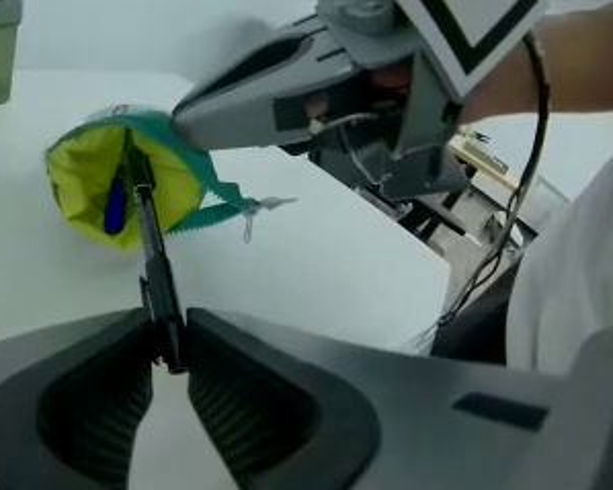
which one is more distant pixel (185, 13) or pixel (378, 56)
A) pixel (185, 13) B) pixel (378, 56)
Answer:
A)
Distance of pixel (357, 249) from the lens?
A) 547 millimetres B) 165 millimetres C) 246 millimetres D) 367 millimetres
Answer:
D)
What's the distance between pixel (378, 56) and pixel (331, 232)?
A) 435 millimetres B) 251 millimetres
Answer:
B)
If I'm looking through this camera, how far away is pixel (3, 23)?
A) 147 millimetres B) 320 millimetres
Answer:
A)
Which one is closer up, pixel (37, 5) or pixel (87, 245)?
A) pixel (37, 5) B) pixel (87, 245)
Answer:
B)
